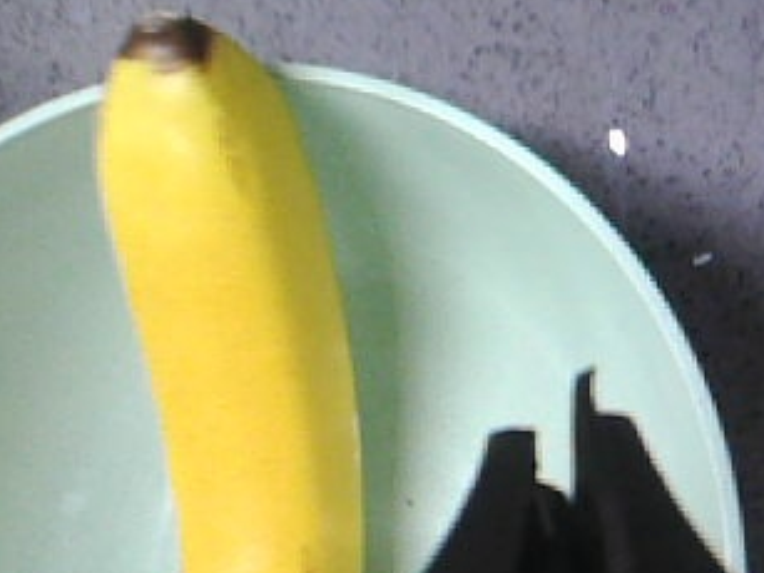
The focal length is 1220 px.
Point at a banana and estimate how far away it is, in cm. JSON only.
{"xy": [205, 175], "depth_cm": 22.5}
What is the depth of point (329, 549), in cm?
25.6
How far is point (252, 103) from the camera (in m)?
0.230
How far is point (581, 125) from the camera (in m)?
0.342
